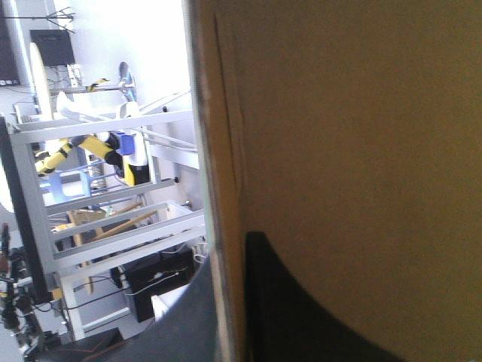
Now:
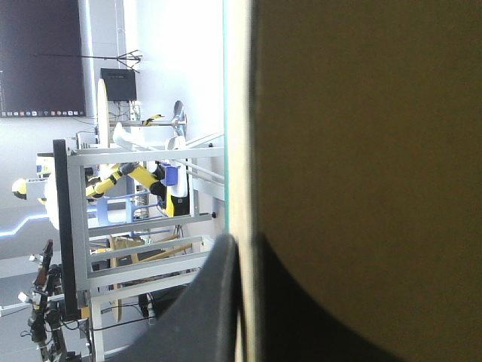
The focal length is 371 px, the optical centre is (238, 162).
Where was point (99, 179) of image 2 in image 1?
[48, 154]
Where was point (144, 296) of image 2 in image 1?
[116, 269]
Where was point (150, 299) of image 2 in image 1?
[122, 271]
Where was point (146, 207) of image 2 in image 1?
[103, 177]
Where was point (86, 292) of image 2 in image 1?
[54, 273]
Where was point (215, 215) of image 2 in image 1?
[178, 180]
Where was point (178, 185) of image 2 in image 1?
[136, 154]
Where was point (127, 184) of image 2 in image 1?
[78, 155]
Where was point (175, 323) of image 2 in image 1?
on the gripper
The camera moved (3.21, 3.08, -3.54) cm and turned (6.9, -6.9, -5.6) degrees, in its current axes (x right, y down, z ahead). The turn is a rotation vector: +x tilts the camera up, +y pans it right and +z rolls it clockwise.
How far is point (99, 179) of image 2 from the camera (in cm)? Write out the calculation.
Match in image 1: (48, 154)
Lens distortion: small
Without the rotation = (48, 154) rotated by (-6.9, 6.9, 5.6) degrees = (101, 183)
Disparity in y = 183 - 179 = 4 px, too small to triangulate
Estimated depth ≈ 380.0 cm
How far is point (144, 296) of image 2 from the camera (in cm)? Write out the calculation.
Match in image 1: (116, 269)
Lens distortion: small
Without the rotation = (116, 269) rotated by (-6.9, 6.9, 5.6) degrees = (148, 304)
Disparity in y = 304 - 296 = 8 px, too small to triangulate
Estimated depth ≈ 224.3 cm
